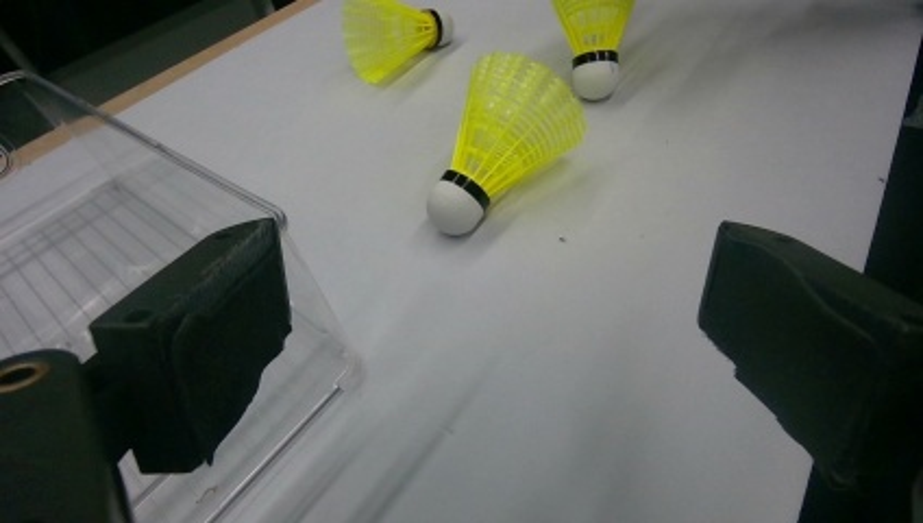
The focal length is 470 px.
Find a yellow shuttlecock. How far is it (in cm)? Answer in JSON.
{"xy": [392, 29], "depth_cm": 33.9}
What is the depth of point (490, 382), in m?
0.17
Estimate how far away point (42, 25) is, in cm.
130.7
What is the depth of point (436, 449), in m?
0.16
